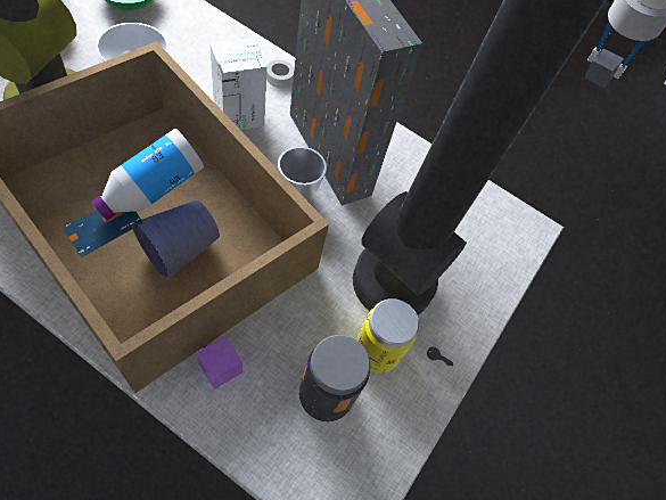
Q: Which is at less depth: the spot at (126, 360) or the box near (348, 68)?
A: The spot at (126, 360)
Q: Is the distance from the camera to the spot at (243, 125) greater than the distance to the card near (99, 229)? True or false?
A: True
Q: closer to camera: the block near (603, 67) or the bottle near (148, 175)?
A: The bottle
Q: So how far away from us is the spot at (172, 199) in this picture (centimetres)? A rough figure will do.
A: 83 cm
Q: Where along the depth axis is the spot at (424, 148), counting from the camera (centimetres)? A rough figure will do.
A: 97 cm
